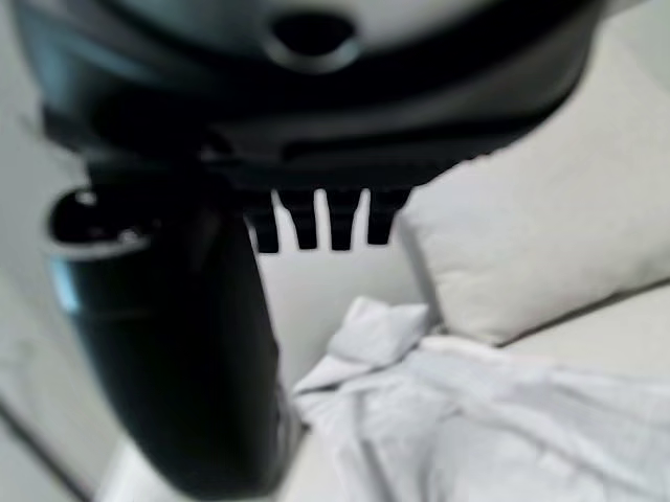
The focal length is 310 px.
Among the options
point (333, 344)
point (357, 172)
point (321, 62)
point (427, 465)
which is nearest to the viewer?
point (321, 62)

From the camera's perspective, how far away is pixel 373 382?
470mm

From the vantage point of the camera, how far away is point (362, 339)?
54.5cm

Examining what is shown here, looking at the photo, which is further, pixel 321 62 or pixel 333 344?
pixel 333 344

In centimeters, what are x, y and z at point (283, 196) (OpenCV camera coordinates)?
(-1.6, -2.1, 10.0)

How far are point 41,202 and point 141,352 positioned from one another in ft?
3.69

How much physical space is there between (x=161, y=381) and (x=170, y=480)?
0.115 ft

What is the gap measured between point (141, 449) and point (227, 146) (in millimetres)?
75

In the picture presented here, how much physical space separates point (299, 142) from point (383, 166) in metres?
0.02

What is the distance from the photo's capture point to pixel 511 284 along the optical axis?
0.42 meters

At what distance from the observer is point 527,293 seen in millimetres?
412

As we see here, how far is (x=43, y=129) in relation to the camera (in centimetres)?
5.4

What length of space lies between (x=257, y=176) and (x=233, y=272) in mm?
22

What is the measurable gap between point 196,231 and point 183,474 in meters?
0.06

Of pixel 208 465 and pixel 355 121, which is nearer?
pixel 355 121

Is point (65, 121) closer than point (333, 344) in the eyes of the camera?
Yes

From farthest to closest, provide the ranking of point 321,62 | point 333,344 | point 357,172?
point 333,344 > point 357,172 > point 321,62

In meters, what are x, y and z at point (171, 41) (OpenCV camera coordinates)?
(-0.022, -0.030, 0.043)

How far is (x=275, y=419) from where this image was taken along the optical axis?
0.297 ft

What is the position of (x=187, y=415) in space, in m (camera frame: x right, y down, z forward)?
(-0.033, 0.035, 0.072)

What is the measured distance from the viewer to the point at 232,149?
56mm

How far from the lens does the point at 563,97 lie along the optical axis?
0.195ft

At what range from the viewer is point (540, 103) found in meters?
0.06
